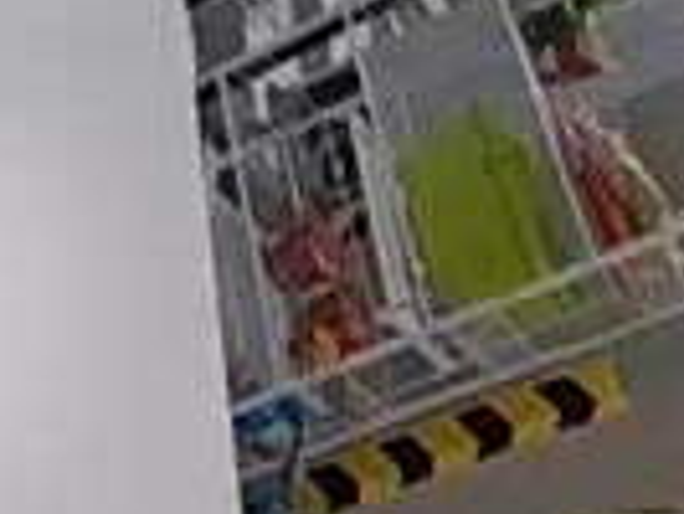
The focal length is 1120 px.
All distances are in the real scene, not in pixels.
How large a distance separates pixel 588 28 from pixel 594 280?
534 millimetres

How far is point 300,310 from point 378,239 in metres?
0.473

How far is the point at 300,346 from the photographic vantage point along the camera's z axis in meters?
1.928

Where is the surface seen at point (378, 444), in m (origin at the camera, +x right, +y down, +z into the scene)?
(0.081, 0.425, 2.499)

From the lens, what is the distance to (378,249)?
7.830ft

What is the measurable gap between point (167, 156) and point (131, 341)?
0.171 meters

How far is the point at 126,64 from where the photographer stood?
73.1 cm

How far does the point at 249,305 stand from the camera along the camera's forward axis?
232.0 centimetres

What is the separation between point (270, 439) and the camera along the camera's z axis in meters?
1.916

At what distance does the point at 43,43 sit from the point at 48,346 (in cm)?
20.4

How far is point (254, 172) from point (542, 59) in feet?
2.711

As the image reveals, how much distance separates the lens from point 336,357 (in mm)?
1949

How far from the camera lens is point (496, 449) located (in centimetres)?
242.3

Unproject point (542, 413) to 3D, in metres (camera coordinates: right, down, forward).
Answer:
(0.429, 0.338, 2.373)

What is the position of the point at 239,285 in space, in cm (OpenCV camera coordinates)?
(-21.6, 6.2, 235.5)

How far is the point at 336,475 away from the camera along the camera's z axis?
2553 mm

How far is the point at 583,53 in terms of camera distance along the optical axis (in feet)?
6.781

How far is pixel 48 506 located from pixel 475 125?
58.13 inches
